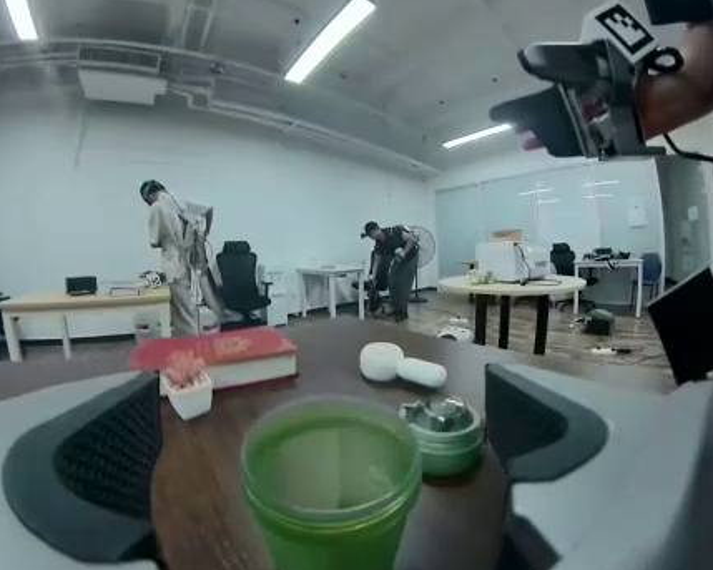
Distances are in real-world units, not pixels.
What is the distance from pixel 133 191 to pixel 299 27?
2.800 meters

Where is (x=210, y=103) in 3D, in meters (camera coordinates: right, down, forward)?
(-1.699, -2.095, 2.173)

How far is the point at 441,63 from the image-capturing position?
9.135ft

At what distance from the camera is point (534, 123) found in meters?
0.214

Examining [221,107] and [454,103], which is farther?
[454,103]

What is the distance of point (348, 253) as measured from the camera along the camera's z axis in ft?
14.091

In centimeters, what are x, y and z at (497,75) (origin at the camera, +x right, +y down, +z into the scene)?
(237.4, -328.0, 294.0)

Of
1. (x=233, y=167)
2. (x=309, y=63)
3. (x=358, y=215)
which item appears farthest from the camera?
(x=358, y=215)

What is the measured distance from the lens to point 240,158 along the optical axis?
295.2 centimetres

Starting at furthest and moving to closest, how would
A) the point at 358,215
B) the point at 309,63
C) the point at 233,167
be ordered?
1. the point at 358,215
2. the point at 233,167
3. the point at 309,63

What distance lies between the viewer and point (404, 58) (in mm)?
2690

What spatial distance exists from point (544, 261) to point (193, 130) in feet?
13.060

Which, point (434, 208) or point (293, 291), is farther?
point (434, 208)

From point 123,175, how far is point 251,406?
3.400 metres

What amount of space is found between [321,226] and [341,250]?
21.51 inches

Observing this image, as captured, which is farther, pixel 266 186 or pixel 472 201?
pixel 472 201

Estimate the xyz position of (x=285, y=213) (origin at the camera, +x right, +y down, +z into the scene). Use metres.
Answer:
(-1.054, -1.050, 3.483)

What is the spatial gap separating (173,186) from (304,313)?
257.9 cm

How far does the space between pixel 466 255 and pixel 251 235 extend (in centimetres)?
439.3

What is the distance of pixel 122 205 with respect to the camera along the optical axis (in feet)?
6.862

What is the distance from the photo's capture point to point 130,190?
2.128 meters

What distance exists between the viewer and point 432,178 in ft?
18.671

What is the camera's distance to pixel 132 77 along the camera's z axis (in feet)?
4.693
